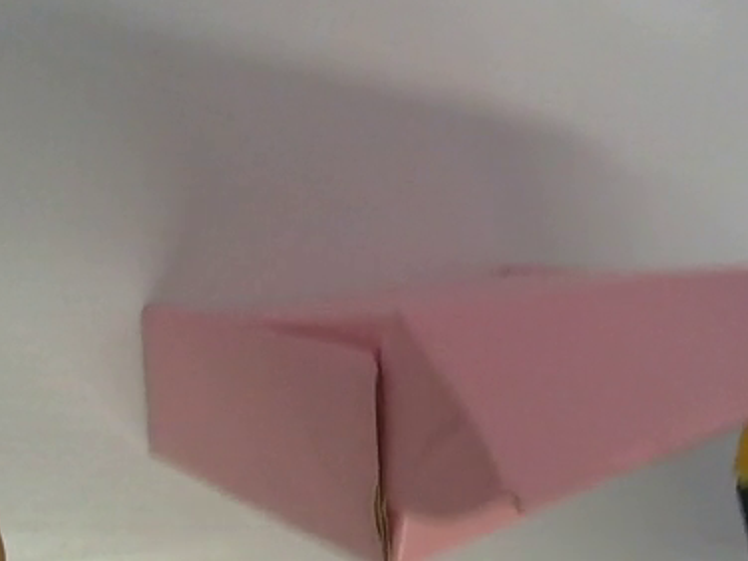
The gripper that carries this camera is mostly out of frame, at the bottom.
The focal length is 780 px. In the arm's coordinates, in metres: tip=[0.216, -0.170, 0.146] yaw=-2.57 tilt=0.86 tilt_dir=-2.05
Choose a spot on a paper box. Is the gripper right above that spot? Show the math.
Paper box: pixel (404, 420)
Spot straight below the gripper: (23, 367)
Gap right in the picture ≈ 0.029 m
Gap up in the picture ≈ 0.002 m
Picture right, in the arm's axes = (cos(yaw), sin(yaw)) = (cos(-2.57), sin(-2.57)) = (-0.841, -0.541)
Picture up, in the arm's axes = (-sin(yaw), cos(yaw)) = (0.541, -0.841)
Move = gap right × picture right + gap up × picture up = 0.029 × (-0.841, -0.541) + 0.002 × (0.541, -0.841) = (-0.023, -0.017) m
Goal = tip + move = (0.216, -0.170) + (-0.023, -0.017) = (0.193, -0.187) m
Length of the move = √((-0.023)² + (-0.017)²) = 0.029 m
Lined up (within 0.02 m)? 0.029 ≥ 0.02, so no
